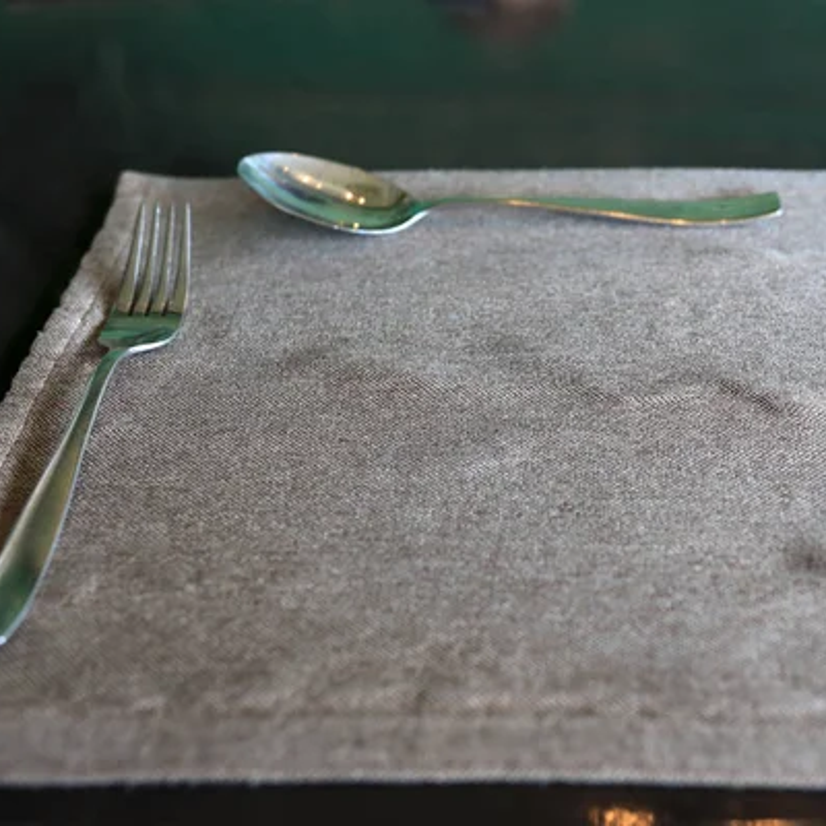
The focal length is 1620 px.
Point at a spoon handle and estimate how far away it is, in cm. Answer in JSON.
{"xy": [645, 209], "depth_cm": 56.2}
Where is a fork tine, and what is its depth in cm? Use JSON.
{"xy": [133, 261], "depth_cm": 54.3}
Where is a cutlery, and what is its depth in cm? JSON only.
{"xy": [399, 211], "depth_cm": 56.5}
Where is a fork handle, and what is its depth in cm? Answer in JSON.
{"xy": [34, 529], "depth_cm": 44.4}
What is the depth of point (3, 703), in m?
0.408
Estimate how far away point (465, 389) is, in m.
0.488
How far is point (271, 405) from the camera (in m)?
0.485
